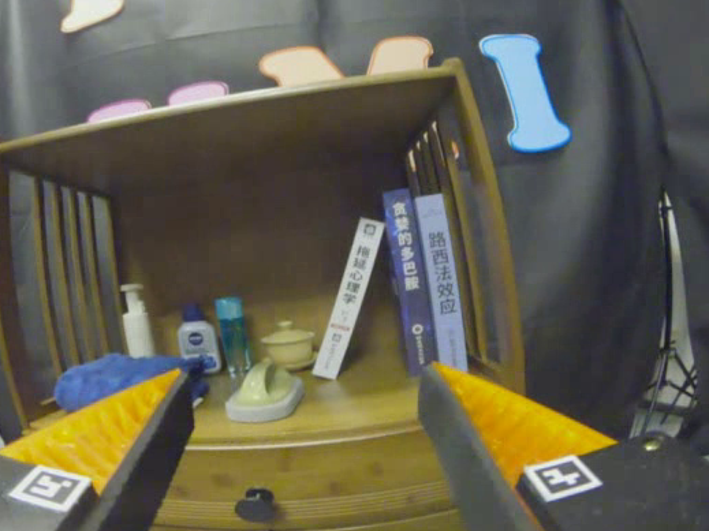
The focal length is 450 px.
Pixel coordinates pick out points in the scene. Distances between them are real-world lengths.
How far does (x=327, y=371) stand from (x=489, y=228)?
1.015 feet

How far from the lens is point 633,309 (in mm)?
898

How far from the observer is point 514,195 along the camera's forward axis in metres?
0.858

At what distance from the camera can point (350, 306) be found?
586mm

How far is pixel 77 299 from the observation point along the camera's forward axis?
1.816 feet

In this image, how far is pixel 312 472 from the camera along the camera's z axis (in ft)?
1.252

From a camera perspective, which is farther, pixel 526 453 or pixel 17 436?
pixel 17 436

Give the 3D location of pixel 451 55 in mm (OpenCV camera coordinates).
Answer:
(223, -508, 849)

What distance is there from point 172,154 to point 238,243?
24.3cm

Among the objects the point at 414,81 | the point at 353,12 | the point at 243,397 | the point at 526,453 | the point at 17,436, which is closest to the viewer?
the point at 526,453

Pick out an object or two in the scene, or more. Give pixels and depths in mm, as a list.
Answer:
- drawer (298,479): 380 mm
- pale dish (265,392): 450 mm
- countertop (365,408): 469 mm
- top board (243,124): 472 mm
- blue cloth (111,378): 459 mm
- small pot (290,346): 641 mm

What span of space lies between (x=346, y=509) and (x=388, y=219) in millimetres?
390

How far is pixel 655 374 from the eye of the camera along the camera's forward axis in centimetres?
97.9

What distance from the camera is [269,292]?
74.8cm

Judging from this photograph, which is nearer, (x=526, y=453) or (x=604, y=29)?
(x=526, y=453)

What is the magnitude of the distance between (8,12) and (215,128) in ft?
3.154

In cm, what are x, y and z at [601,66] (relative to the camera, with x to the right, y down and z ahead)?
(61.7, -51.4, 85.4)

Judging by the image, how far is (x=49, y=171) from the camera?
0.492 meters
